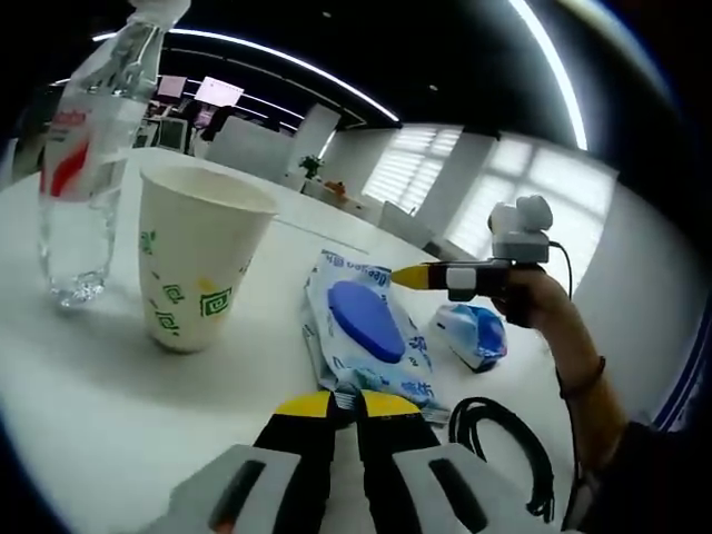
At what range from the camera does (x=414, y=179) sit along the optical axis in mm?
3357

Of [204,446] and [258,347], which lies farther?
[258,347]

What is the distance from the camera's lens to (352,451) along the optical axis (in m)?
0.10

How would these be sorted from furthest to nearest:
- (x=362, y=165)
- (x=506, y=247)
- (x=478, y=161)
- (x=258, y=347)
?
(x=362, y=165) > (x=478, y=161) > (x=506, y=247) > (x=258, y=347)

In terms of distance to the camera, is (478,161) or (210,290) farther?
(478,161)

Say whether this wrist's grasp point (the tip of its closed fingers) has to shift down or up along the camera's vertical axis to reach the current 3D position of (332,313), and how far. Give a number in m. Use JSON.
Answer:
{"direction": "up", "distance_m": 0.026}

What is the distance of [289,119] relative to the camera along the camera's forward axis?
4484 mm

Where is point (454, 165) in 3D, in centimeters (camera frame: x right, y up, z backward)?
(144.6, 164.0, -278.7)

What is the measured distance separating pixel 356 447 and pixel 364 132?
6.08 metres

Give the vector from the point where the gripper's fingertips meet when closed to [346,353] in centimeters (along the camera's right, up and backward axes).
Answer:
(-0.1, 0.1, -3.4)

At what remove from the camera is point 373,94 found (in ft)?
10.94

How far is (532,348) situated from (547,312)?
1.956 ft

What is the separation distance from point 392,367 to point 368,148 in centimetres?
547.0

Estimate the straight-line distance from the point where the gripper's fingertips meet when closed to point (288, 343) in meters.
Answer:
0.05

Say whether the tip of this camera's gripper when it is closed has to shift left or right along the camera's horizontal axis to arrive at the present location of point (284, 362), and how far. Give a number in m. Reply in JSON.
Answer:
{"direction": "left", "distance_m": 0.039}

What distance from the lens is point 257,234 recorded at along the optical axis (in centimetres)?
8.9

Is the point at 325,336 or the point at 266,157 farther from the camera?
the point at 266,157

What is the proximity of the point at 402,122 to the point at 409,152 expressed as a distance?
40.47 inches

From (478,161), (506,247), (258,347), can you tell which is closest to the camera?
(258,347)

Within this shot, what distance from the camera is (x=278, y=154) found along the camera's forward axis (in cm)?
111.2

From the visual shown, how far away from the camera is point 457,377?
0.715ft

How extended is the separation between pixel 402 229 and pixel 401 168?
2385 millimetres

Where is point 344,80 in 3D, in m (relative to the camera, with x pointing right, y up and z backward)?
(-0.122, 3.527, -3.003)

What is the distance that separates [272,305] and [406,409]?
0.13 meters

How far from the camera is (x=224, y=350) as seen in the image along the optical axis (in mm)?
118

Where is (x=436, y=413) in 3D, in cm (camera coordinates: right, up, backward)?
(6.3, -9.6, -14.6)

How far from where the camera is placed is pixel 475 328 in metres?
0.26
